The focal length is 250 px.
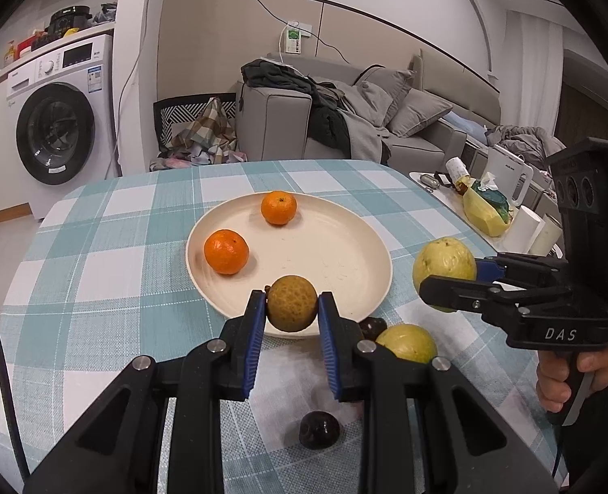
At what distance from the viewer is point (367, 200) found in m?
0.48

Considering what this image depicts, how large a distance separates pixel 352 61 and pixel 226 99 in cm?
127.1

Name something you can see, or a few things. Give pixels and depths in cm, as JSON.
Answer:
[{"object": "cream plate", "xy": [363, 271], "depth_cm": 31.3}, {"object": "bench", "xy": [95, 263], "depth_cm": 24.5}, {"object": "green fruit", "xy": [410, 342], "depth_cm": 18.4}]

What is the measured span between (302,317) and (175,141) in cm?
254.5

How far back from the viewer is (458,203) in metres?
0.84

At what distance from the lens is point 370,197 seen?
1.607 feet

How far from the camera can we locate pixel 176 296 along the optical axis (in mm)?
244

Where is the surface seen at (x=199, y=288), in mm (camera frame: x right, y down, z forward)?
(-97, 40, 217)

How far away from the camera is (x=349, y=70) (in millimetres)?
1809

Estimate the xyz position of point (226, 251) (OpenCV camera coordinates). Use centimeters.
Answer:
(-8.2, 0.5, 25.6)

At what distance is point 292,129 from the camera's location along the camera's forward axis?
3.883ft

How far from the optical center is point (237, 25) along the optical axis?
4.952ft

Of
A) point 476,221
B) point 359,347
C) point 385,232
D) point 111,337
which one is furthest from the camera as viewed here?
point 476,221

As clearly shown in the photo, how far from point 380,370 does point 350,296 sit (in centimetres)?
21.2

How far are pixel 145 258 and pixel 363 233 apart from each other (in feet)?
0.97

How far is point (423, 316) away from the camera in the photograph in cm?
27.7

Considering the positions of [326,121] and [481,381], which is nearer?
[481,381]

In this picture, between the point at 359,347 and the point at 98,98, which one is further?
the point at 98,98
